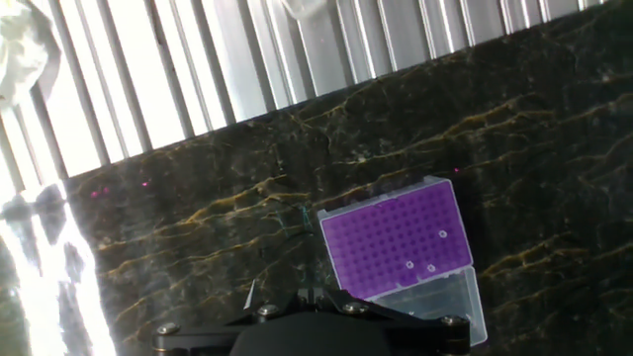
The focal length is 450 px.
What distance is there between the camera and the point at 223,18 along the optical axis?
41.1 cm

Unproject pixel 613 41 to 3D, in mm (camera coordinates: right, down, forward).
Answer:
(293, -132, 446)

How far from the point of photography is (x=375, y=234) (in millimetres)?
395

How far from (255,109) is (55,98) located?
17.7cm

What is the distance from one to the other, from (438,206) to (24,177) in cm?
37.4

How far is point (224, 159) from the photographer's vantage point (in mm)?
420

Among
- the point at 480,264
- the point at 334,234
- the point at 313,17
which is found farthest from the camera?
the point at 480,264

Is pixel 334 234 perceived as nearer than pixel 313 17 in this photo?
Yes

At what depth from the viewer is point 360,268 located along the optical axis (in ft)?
1.303

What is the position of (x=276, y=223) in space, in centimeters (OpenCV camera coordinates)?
(-4.2, 4.9, 43.1)

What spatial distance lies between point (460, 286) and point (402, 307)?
62 millimetres

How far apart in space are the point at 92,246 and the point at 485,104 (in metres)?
0.397

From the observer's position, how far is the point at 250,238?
43.0 cm

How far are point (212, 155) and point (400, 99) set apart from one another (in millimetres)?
187

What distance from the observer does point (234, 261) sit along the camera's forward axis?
43.0 centimetres

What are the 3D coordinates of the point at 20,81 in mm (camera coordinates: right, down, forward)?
(-262, -81, 392)

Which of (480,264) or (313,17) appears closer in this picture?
(313,17)

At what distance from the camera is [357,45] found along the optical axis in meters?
0.424

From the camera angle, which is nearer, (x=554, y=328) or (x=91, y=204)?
(x=91, y=204)

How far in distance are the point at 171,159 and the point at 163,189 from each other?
0.029m

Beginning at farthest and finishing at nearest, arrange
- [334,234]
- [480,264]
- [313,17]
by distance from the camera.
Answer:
[480,264]
[313,17]
[334,234]

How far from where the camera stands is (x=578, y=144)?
45.2cm

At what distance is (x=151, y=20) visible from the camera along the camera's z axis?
1.328ft
